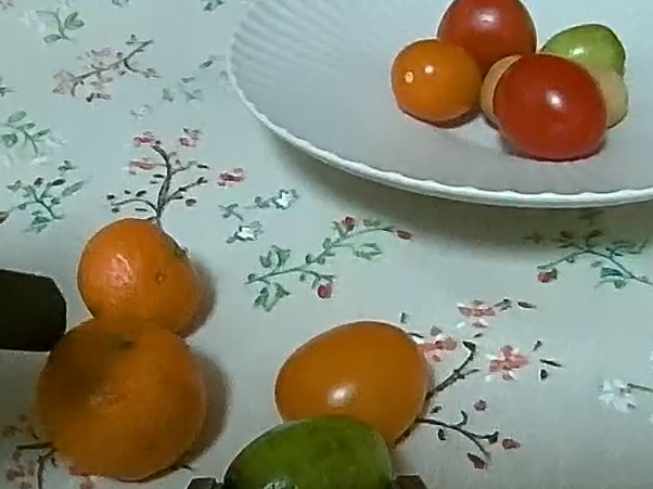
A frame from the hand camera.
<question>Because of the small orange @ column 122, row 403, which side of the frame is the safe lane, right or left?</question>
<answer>right</answer>
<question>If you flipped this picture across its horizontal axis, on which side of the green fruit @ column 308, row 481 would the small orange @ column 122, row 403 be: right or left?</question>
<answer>left</answer>
